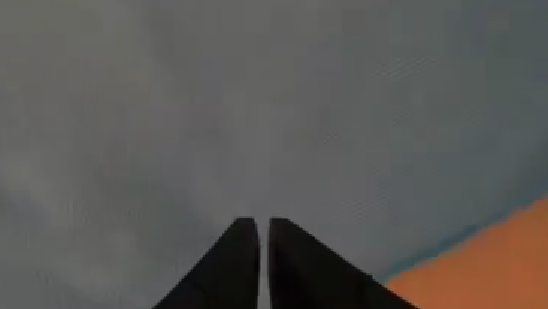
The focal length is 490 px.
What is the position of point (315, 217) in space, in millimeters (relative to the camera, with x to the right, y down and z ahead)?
(13, 21, 160)

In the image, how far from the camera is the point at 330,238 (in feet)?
0.53

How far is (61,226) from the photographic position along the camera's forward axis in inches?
5.85

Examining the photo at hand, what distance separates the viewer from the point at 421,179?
0.17 meters

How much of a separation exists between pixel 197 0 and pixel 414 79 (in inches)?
2.95

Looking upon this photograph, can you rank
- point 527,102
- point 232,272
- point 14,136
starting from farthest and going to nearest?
point 527,102 > point 14,136 > point 232,272

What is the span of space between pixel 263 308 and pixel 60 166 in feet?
0.26

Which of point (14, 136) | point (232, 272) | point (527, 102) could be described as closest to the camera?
point (232, 272)

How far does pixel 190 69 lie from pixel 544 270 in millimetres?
136

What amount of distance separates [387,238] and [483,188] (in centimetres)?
3.6

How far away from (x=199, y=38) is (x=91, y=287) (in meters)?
0.09

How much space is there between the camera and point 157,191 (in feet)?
0.50

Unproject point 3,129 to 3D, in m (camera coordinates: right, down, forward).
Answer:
(-0.086, -0.008, 0.145)

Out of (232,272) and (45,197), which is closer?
(232,272)

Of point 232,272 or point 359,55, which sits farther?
point 359,55

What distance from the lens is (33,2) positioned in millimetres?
146

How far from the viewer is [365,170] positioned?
162 mm

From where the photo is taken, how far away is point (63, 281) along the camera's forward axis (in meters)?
0.15

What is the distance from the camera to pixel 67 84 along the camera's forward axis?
148mm

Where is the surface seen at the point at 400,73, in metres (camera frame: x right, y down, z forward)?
(0.041, -0.026, 0.163)

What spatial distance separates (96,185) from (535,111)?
14.7 cm

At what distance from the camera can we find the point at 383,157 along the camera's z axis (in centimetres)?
16.3
